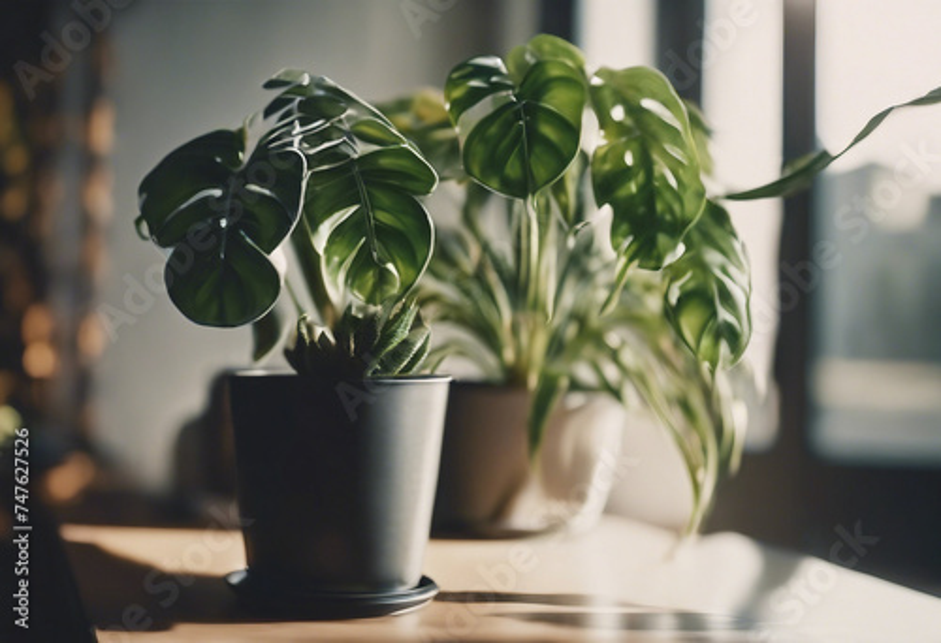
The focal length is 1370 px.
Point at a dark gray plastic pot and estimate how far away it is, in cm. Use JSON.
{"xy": [337, 478], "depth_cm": 84.9}
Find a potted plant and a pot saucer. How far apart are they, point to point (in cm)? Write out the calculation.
Potted plant: pixel (337, 345), depth ≈ 87.7 cm
Pot saucer: pixel (324, 600), depth ≈ 85.2 cm
Offset in the image plane ≈ 15.9 cm
Depth offset = 87.7 − 85.2 = 2.5 cm
Straight-line distance = √(offset in the image plane² + depth offset²) = √(15.9² + 2.5²) = 16.1 cm
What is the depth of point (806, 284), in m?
1.325
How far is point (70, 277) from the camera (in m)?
1.420
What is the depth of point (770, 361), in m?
1.353
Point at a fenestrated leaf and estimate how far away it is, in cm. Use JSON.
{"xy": [362, 192], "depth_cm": 84.6}
